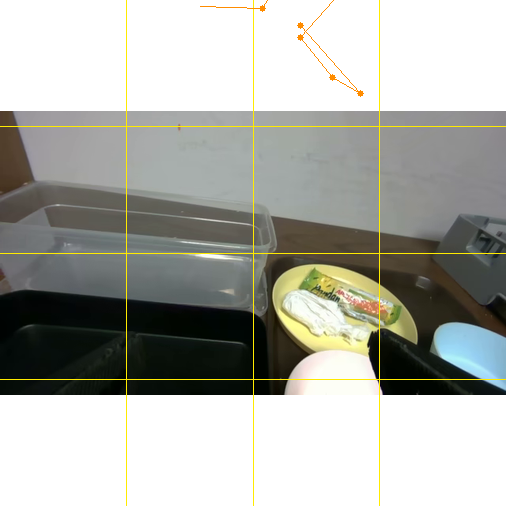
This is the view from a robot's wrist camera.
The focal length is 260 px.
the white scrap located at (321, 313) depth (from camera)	0.309m.
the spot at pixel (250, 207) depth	0.384m.
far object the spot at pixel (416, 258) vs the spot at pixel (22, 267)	The spot at pixel (416, 258).
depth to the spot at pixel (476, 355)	0.295m.
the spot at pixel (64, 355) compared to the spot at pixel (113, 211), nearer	The spot at pixel (64, 355).
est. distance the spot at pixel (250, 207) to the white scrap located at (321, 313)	0.182m.
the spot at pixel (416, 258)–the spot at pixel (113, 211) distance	0.571m.
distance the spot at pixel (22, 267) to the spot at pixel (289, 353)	0.325m.
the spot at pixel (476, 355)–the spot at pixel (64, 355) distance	0.447m.
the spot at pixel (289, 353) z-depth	0.289m.
